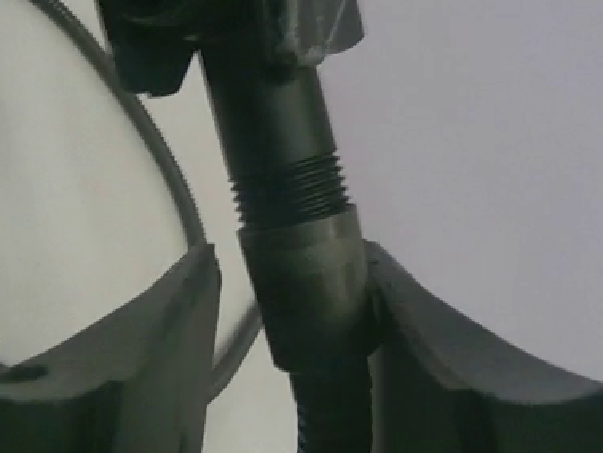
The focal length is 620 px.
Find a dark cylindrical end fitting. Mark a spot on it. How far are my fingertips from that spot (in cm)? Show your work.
Where the fingertips would meet: pixel (286, 257), depth ≈ 14.9 cm
Dark cylindrical end fitting: pixel (307, 267), depth ≈ 10.3 cm
Ahead = object depth - fingertip depth = 10.3 - 14.9 = -4.6 cm
Right of the fingertips ≈ 0.4 cm
Down from the fingertips ≈ -0.4 cm
Distance = √(ahead² + right² + down²) = √((-4.6)² + 0.4² + (-0.4)²) = 4.6 cm
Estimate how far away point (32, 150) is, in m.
0.38
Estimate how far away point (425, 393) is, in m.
0.07
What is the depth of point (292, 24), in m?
0.10
